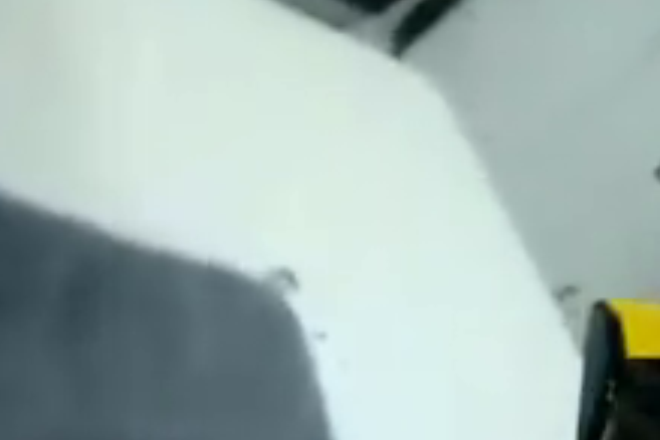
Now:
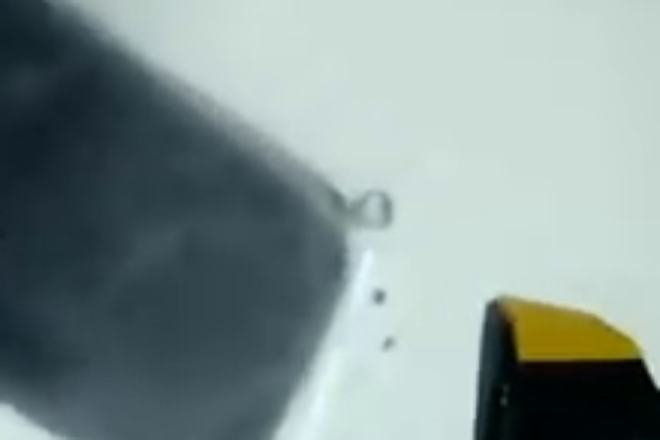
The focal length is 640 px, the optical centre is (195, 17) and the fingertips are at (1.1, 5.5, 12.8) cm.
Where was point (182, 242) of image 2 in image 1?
[201, 348]
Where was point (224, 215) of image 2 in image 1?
[214, 320]
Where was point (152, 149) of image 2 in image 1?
[148, 290]
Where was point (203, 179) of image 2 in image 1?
[189, 300]
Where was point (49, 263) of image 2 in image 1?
[127, 398]
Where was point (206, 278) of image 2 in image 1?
[224, 367]
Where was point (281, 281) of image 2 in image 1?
[268, 349]
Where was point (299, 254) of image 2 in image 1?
[269, 327]
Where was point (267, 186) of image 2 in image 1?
[226, 290]
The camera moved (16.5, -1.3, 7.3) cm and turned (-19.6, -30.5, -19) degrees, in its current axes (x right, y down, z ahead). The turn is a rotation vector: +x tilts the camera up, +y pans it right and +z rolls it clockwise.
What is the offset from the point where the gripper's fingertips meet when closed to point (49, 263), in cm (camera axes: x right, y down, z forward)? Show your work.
In image 1: (127, 398)
Lens distortion: large, but it mostly cancels out here
With the camera's turn undone = (127, 398) rotated by (19.6, 30.5, 19) degrees = (387, 169)
Shift in x = 387 - 49 = 338 px
Pixels from centre = 387 - 195 = 192 px
Depth = (focal length · move right - pixels from centre · move ahead) / shift = (640 · 16.5 - 192 · 7.3) / 338 = (10560 - 1401.6) / 338 = 9158.4 / 338 = 27.1 cm
Right of the camera ≈ -6.7 cm
Down from the camera ≈ 11.3 cm
Offset = (right, down, depth) - fingertips = (-6.7, 11.3, 27.1) - (1.1, 5.5, 12.8) = (-7.8, 5.8, 14.3) cm
Between the fingers? no
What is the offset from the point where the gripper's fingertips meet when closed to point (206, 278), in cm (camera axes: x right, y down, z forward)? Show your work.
In image 1: (224, 367)
Lens distortion: large, but it mostly cancels out here
With the camera's turn undone = (224, 367) rotated by (19.6, 30.5, 19) degrees = (488, 193)
Shift in x = 488 - 206 = 282 px
Pixels from centre = 488 - 195 = 293 px
Depth = (focal length · move right - pixels from centre · move ahead) / shift = (640 · 16.5 - 293 · 7.3) / 282 = (10560 - 2138.9) / 282 = 8421.1 / 282 = 29.9 cm
Right of the camera ≈ 0.5 cm
Down from the camera ≈ 13.0 cm
Offset = (right, down, depth) - fingertips = (0.5, 13.0, 29.9) - (1.1, 5.5, 12.8) = (-0.6, 7.5, 17.1) cm
Between the fingers? no
